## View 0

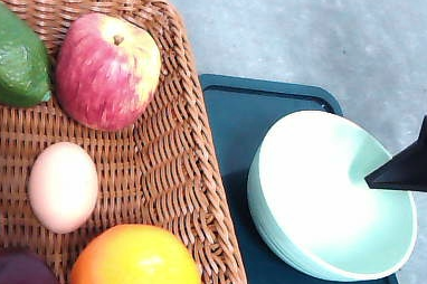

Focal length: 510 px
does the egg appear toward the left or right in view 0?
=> Left.
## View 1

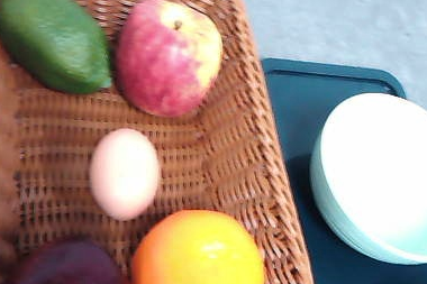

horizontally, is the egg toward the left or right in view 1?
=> Left.
